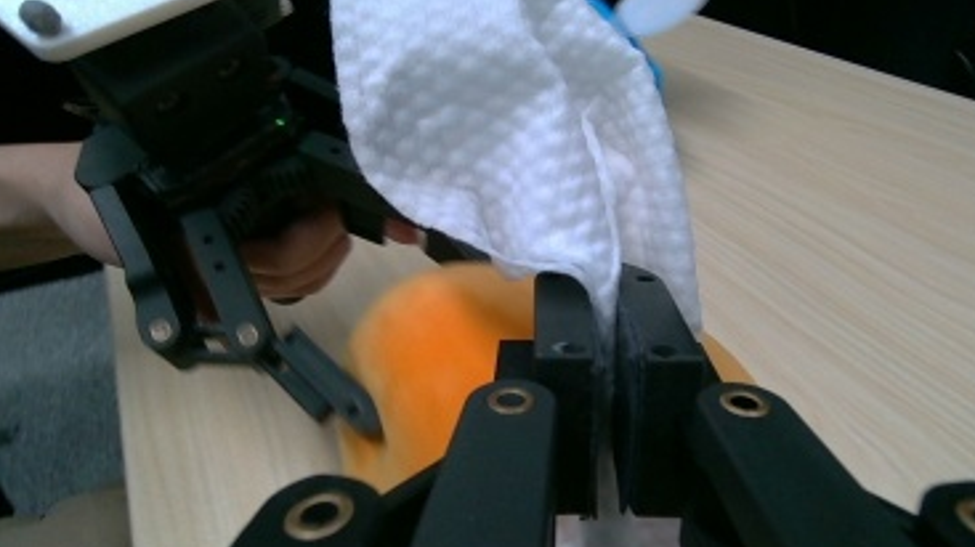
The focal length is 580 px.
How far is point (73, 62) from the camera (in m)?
0.15
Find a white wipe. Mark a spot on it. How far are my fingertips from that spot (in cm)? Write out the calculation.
Where the fingertips would meet: at (582, 299), depth ~ 11.2 cm
White wipe: at (506, 118), depth ~ 9.8 cm
Ahead = object depth - fingertip depth = 9.8 - 11.2 = -1.4 cm
Right of the fingertips ~ -1.4 cm
Down from the fingertips ~ -3.1 cm
Total distance = sqrt(ahead**2 + right**2 + down**2) = sqrt((-1.4)**2 + (-1.4)**2 + (-3.1)**2) = 3.7 cm
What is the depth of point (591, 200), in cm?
9.4
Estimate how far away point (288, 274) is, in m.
0.21
